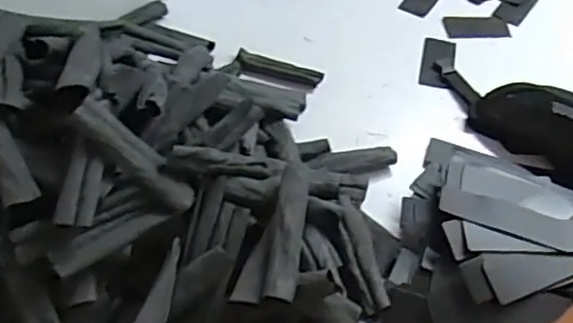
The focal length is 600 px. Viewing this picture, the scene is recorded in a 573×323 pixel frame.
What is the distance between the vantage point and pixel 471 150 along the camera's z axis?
876 mm

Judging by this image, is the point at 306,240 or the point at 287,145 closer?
the point at 306,240

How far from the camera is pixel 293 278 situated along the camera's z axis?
0.645 metres

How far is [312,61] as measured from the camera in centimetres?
98.5

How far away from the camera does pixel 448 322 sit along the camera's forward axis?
663mm

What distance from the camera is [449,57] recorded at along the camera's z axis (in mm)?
1024

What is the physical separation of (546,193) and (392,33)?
43.9 centimetres

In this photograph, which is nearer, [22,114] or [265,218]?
[22,114]

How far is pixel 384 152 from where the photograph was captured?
858 millimetres

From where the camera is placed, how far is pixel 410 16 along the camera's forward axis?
43.34 inches

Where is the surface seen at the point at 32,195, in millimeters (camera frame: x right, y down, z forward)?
(-240, 30, 609)

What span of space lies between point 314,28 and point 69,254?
62.8 cm

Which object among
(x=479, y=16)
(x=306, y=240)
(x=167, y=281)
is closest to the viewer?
(x=167, y=281)

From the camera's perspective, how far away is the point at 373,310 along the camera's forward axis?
693 mm

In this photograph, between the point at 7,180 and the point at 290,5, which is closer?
the point at 7,180

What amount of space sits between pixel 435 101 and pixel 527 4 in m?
0.358

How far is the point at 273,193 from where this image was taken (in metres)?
0.717

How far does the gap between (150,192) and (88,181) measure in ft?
0.202

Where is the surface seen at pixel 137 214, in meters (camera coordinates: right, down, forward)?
(-0.152, 0.052, 0.650)

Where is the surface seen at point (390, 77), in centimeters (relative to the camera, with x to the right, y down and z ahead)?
(17.4, -14.1, 98.4)

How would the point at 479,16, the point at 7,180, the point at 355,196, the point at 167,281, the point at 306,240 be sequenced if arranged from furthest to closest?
1. the point at 479,16
2. the point at 355,196
3. the point at 306,240
4. the point at 167,281
5. the point at 7,180

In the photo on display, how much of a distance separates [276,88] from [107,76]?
1.012 ft

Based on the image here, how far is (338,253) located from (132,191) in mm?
250
